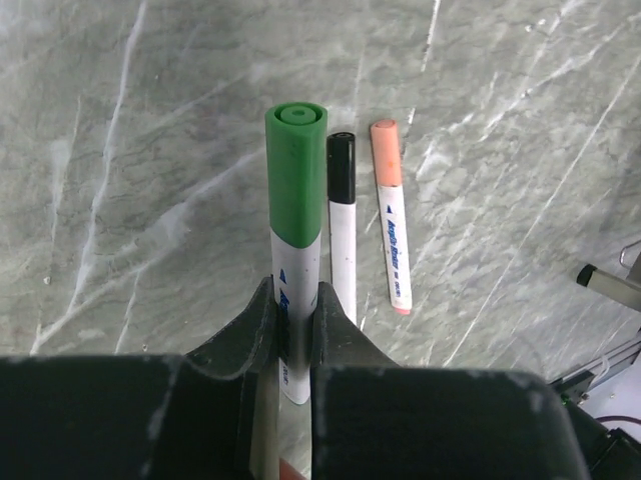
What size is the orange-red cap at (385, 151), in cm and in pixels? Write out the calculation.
True size ≈ 3.2 cm
Edge pixels: (382, 120), (390, 186)
Apparent size = √((390 - 382)² + (186 - 120)²) = 66 px
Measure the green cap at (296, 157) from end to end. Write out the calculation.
True size ≈ 3.4 cm
Edge pixels: (296, 102), (296, 247)
Apparent size = 247 - 102 = 145 px
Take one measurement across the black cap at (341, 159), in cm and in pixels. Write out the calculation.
True size ≈ 3.2 cm
Edge pixels: (341, 132), (341, 202)
Apparent size = 202 - 132 = 70 px
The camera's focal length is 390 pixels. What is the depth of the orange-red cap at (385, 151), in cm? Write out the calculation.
Distance = focal length × true size / apparent size = 390 × 3.2 / 66 = 18.9 cm
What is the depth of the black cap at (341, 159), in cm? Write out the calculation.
Distance = focal length × true size / apparent size = 390 × 3.2 / 70 = 17.8 cm
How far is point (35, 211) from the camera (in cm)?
12.8
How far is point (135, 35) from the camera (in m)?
0.121
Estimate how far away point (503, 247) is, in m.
0.290
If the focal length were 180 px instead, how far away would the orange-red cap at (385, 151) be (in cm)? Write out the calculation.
Distance = focal length × true size / apparent size = 180 × 3.2 / 66 = 8.7 cm
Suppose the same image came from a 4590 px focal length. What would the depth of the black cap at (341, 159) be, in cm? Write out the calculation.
Distance = focal length × true size / apparent size = 4590 × 3.2 / 70 = 209.8 cm
